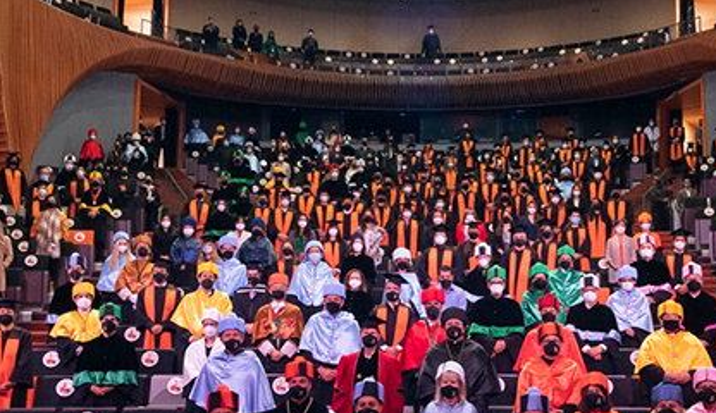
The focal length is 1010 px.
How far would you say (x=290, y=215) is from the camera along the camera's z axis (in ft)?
50.6

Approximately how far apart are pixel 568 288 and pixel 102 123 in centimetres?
1622

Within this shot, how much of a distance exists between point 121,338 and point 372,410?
9.51 feet

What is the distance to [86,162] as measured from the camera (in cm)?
1865

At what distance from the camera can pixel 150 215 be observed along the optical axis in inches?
611

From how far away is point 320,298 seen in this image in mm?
10366

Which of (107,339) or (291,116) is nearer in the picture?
(107,339)

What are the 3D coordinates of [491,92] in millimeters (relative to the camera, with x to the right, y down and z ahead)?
(3472, -2953, 26002)

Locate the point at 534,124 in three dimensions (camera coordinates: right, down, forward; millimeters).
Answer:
(4827, -2222, 27320)

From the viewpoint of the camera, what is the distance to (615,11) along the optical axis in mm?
26932

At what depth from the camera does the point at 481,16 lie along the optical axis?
28.7 metres

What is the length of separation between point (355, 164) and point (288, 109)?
7.76 m

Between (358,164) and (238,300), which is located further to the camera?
(358,164)

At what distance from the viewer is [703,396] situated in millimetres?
6025

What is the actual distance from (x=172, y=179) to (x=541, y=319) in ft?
46.3

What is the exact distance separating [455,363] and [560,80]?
1978 cm

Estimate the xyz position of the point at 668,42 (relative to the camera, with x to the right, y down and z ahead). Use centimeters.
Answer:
(727, -383, 2326)

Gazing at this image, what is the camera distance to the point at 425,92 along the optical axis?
26277 millimetres

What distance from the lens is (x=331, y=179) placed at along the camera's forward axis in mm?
17817

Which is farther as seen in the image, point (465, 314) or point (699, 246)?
point (699, 246)

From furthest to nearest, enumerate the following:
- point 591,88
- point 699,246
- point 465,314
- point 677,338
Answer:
point 591,88 > point 699,246 > point 465,314 > point 677,338

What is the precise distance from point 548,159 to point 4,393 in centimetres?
1517

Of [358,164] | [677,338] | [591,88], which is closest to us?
[677,338]
